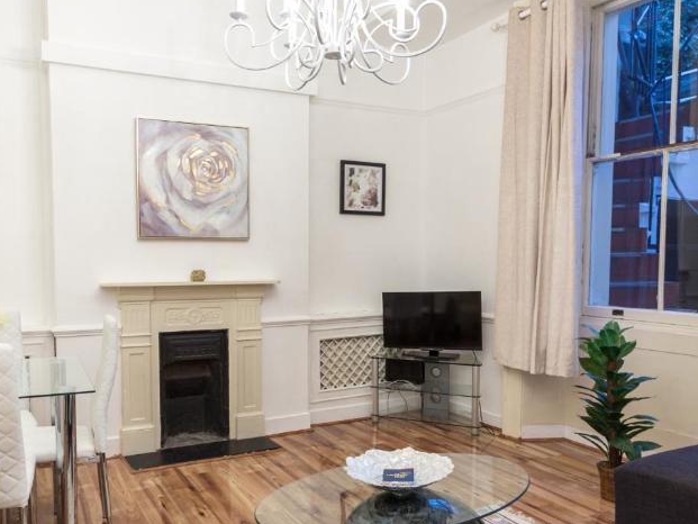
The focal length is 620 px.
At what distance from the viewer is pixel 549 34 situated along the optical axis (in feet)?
13.4

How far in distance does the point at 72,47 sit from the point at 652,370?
3962mm

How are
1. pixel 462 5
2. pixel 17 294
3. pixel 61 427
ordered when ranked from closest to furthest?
pixel 61 427 < pixel 17 294 < pixel 462 5

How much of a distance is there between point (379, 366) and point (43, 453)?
2862 mm

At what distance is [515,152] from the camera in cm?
433

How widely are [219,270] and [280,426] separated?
1225mm

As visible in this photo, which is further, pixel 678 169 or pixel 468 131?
pixel 468 131

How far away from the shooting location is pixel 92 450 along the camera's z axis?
276 cm

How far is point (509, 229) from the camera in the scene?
4.35 metres

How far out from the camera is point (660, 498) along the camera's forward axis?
2295mm

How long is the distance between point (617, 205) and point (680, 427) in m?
1.41

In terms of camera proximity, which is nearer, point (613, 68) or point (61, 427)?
point (61, 427)

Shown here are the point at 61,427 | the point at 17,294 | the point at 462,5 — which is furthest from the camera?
the point at 462,5

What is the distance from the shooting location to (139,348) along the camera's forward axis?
389 cm

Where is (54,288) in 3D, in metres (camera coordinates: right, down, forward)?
(-1.83, 0.16, 3.70)

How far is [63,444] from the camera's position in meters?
2.31

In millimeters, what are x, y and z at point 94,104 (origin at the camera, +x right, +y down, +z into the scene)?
(-1596, -987, 3808)

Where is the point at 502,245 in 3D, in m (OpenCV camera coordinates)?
(1.04, -0.10, 4.39)

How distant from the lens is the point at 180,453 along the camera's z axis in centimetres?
390

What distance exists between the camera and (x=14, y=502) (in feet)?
6.75

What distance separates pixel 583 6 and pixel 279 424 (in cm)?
341

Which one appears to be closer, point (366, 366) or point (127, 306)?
point (127, 306)

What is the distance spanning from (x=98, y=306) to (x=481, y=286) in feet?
9.09
